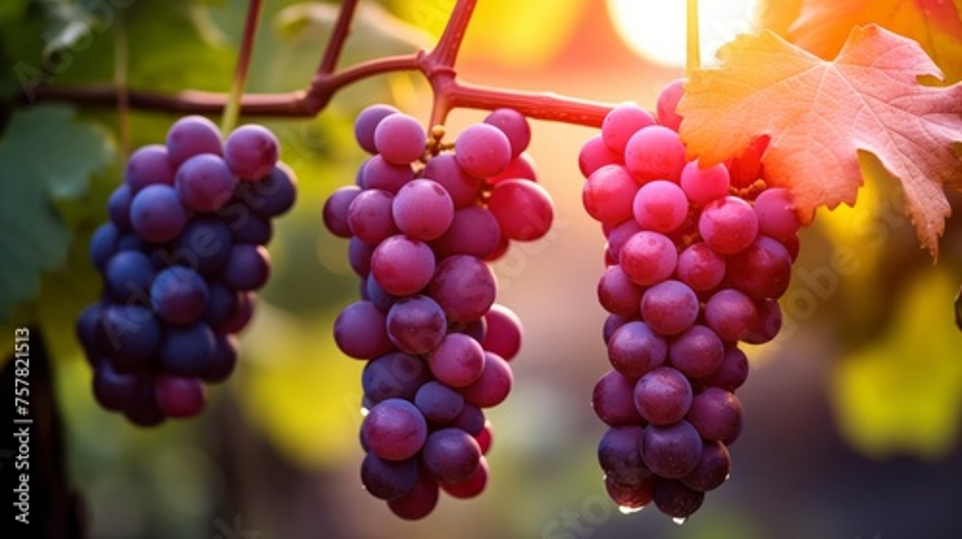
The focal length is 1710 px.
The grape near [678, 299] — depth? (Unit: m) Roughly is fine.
roughly 0.56m
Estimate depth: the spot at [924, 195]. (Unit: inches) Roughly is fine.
roughly 22in
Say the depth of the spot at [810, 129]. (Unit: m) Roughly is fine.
roughly 0.56m
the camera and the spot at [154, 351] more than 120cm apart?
no
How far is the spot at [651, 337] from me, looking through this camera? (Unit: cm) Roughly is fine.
roughly 57cm
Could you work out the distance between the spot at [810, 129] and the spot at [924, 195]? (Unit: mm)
roughly 43mm
